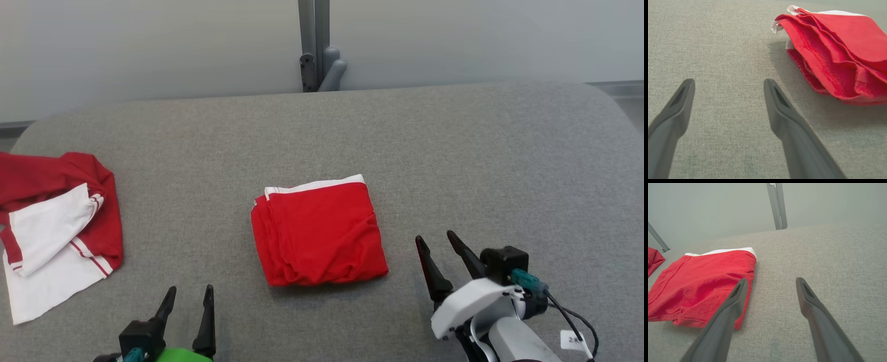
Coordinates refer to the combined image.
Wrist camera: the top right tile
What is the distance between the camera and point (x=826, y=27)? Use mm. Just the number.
193

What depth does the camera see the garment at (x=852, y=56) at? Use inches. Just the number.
6.6

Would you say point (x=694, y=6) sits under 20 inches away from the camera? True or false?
true

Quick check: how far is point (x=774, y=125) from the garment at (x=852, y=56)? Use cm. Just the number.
11.4

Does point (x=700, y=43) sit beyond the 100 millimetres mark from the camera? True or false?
true

